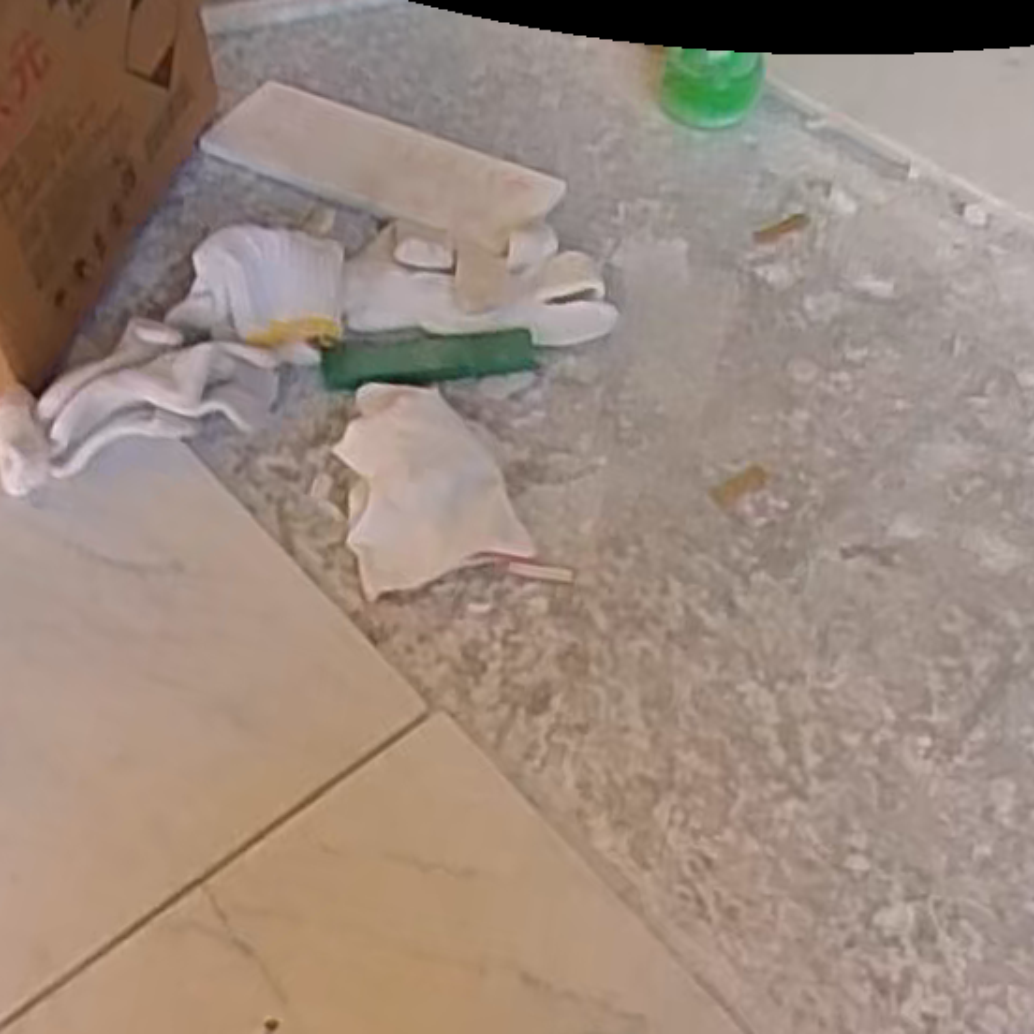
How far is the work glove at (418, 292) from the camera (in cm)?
74.2
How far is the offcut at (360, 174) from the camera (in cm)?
83.1
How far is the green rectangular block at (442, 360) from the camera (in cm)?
72.3
